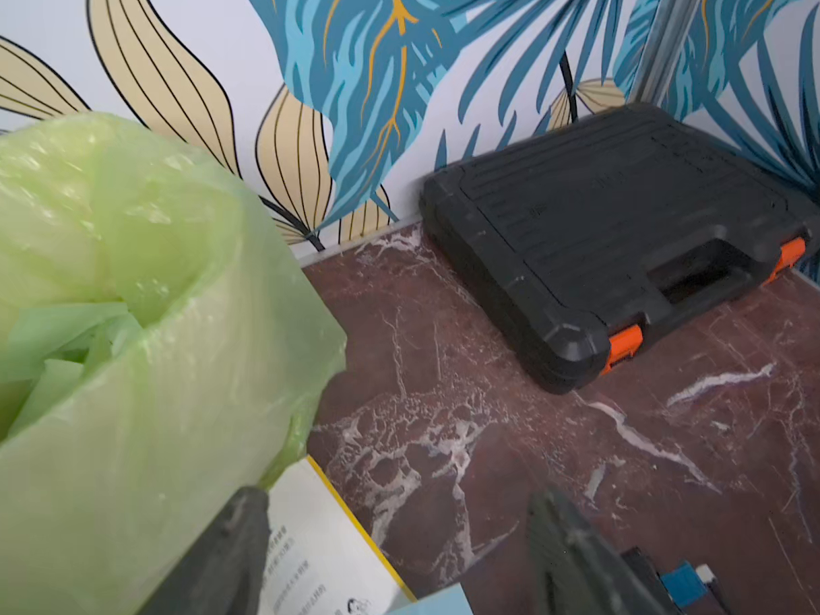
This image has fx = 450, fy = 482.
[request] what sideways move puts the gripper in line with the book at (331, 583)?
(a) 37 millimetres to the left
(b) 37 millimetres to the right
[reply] a
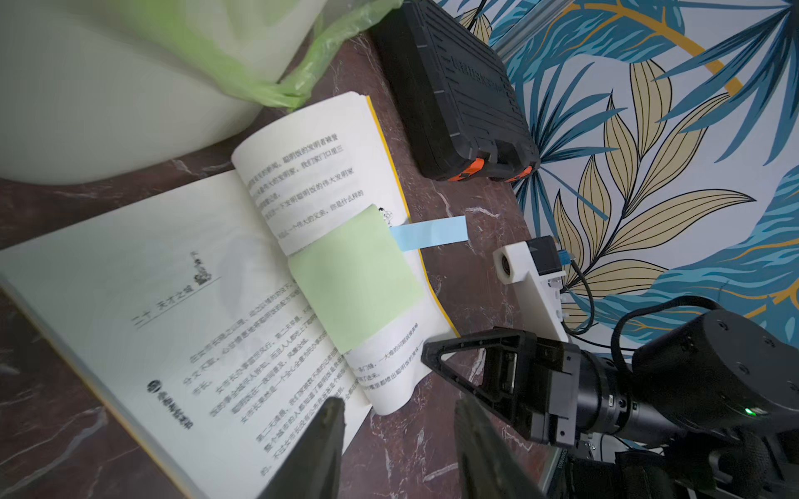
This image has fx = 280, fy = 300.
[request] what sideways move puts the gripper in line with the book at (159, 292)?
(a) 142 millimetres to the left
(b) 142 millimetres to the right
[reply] a
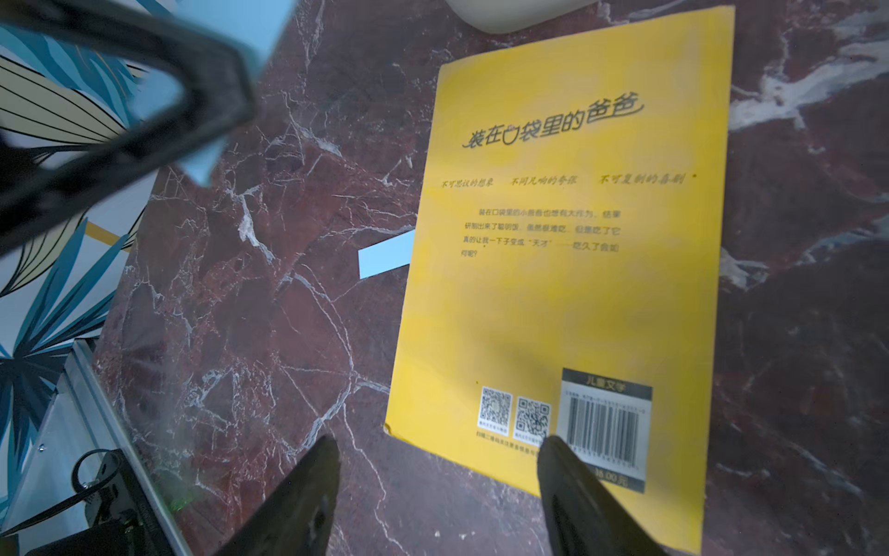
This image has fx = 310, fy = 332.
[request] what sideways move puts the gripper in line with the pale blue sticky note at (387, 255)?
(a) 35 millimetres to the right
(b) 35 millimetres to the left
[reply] b
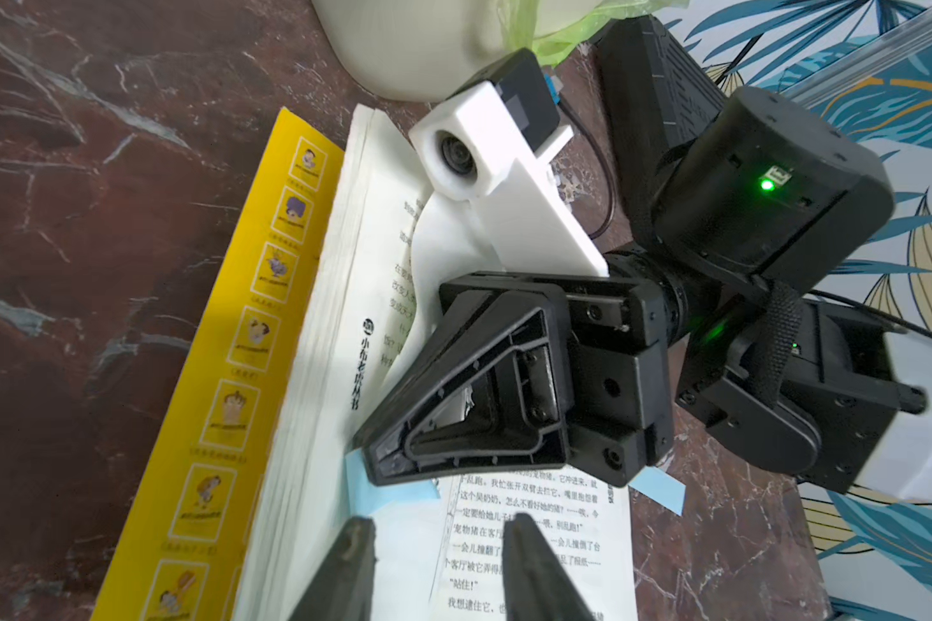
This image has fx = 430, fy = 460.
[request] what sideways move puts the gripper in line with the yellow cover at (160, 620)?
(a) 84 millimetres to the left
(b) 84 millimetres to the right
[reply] a
